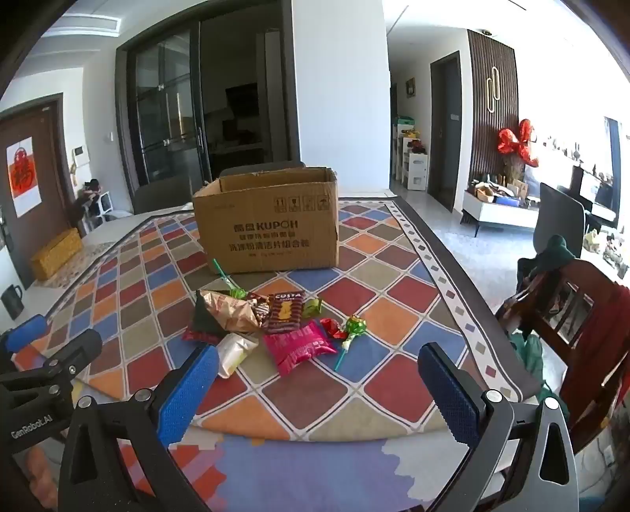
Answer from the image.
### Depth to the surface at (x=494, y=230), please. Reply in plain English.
The surface at (x=494, y=230) lies at roughly 7.3 feet from the camera.

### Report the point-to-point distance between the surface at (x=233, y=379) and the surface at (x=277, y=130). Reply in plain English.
The segment joining the surface at (x=233, y=379) and the surface at (x=277, y=130) has a length of 5.7 feet.

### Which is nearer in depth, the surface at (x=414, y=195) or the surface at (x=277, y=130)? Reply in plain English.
When the surface at (x=414, y=195) and the surface at (x=277, y=130) are compared by distance to the camera, the closer is the surface at (x=277, y=130).

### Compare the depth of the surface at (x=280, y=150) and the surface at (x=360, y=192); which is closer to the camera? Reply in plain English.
In the depth comparison of the surface at (x=280, y=150) and the surface at (x=360, y=192), the closer one is the surface at (x=360, y=192).

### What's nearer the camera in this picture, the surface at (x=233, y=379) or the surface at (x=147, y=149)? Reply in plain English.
The nearer to the camera, of the surface at (x=233, y=379) and the surface at (x=147, y=149), is the surface at (x=233, y=379).

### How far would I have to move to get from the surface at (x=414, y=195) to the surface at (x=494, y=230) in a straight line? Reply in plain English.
The distance separating the surface at (x=414, y=195) and the surface at (x=494, y=230) is roughly 4.5 feet.

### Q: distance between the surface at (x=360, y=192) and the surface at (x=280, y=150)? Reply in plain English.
Straight-line distance, the surface at (x=360, y=192) to the surface at (x=280, y=150): 3.6 feet.

